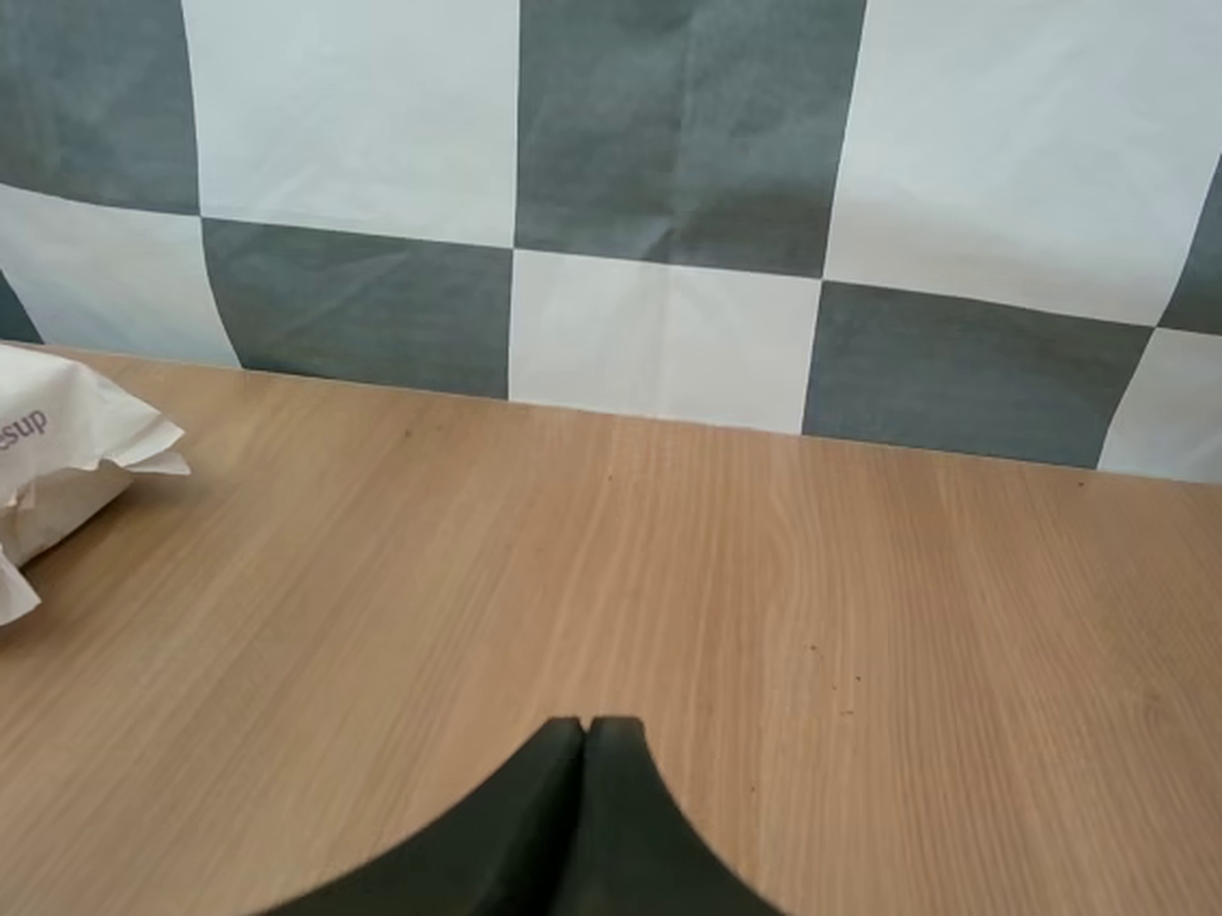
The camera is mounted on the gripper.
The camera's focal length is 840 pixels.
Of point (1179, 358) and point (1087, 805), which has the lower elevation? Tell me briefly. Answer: The one that's lower is point (1087, 805).
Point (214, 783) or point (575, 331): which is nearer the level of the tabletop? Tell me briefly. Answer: The one that's lower is point (214, 783).
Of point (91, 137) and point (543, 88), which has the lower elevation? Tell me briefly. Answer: The one that's lower is point (91, 137).
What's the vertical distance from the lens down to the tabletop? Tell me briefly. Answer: The lens's height over the tabletop is 0.210 m.
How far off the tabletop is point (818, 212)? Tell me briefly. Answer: Relative to the tabletop, the height of point (818, 212) is 0.106 m.
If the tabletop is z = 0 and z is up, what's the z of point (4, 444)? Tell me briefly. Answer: Relative to the tabletop, the height of point (4, 444) is 0.054 m.
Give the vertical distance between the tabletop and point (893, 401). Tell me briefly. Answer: Point (893, 401) is 0.021 m above the tabletop.
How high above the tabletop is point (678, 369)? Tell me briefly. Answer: Point (678, 369) is 0.025 m above the tabletop.
